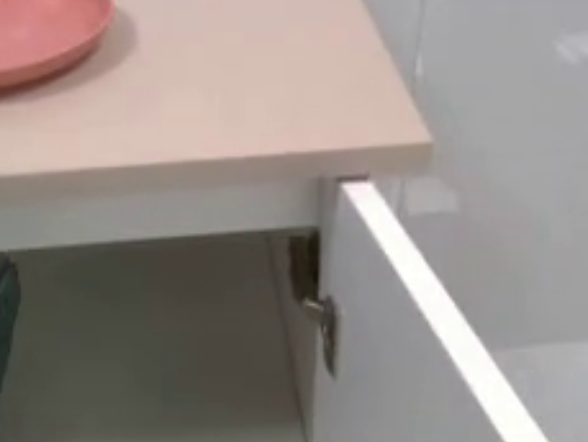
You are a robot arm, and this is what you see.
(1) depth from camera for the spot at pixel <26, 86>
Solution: Roughly 49.4 cm.
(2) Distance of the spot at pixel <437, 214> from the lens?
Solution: Roughly 126.6 cm.
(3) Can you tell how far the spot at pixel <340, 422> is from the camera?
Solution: Roughly 53.7 cm.
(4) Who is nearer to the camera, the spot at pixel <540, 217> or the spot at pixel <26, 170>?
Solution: The spot at pixel <26, 170>.
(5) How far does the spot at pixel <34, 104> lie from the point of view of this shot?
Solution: Roughly 47.3 cm.
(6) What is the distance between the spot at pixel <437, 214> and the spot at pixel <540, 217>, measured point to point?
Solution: Roughly 16.4 cm.
